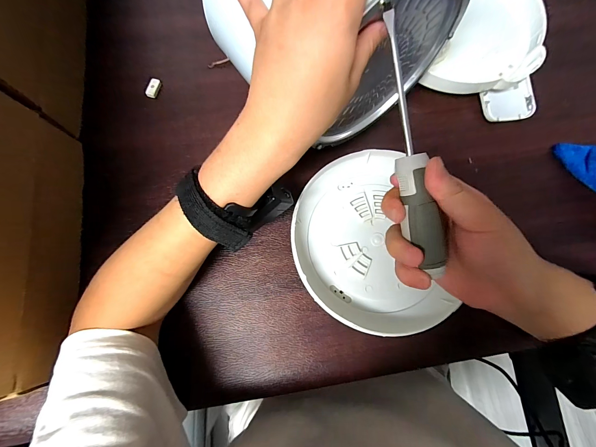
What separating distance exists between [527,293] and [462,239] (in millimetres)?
54

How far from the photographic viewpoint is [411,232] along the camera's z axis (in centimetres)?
18.9

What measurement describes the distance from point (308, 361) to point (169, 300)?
6.36 inches

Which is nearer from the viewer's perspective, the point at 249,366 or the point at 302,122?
the point at 302,122

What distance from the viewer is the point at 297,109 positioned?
177mm

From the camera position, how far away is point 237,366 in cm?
29.9

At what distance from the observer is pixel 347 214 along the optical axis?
0.336 metres

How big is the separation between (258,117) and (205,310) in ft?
0.737

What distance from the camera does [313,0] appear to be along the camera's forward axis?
0.165 m

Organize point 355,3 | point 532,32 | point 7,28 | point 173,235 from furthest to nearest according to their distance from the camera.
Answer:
point 532,32 → point 7,28 → point 173,235 → point 355,3

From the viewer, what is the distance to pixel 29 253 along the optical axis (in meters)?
0.252

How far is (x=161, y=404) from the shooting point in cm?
22.4

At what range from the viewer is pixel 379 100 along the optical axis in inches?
12.95

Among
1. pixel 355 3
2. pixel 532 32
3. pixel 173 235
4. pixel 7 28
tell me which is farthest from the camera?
pixel 532 32

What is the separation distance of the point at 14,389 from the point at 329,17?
370 mm

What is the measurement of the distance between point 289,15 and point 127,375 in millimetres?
275

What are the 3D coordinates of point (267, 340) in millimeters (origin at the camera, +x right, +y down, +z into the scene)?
(-34, 129, 308)

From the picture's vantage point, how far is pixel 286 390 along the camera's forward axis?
29.8cm

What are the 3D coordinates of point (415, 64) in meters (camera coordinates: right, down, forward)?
(0.129, -0.174, 0.305)

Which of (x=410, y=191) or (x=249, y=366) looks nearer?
(x=410, y=191)

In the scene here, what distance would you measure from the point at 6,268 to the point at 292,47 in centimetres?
28.6

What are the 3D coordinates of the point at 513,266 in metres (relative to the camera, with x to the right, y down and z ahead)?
(0.138, 0.028, 0.178)
